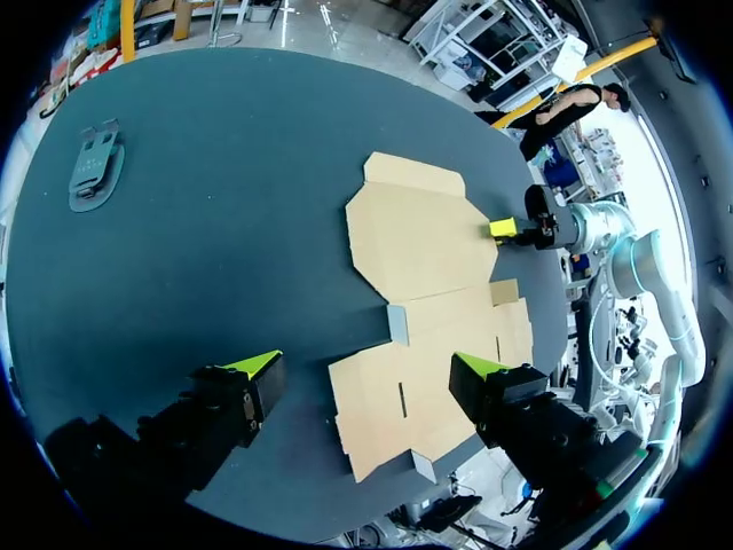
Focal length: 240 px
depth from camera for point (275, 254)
around 20.3 centimeters
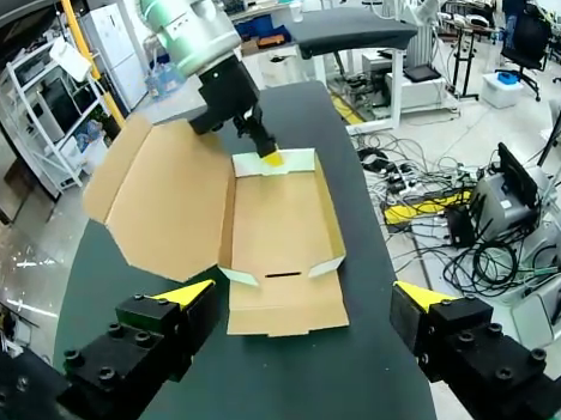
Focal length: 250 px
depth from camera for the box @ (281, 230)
around 35.9 centimeters
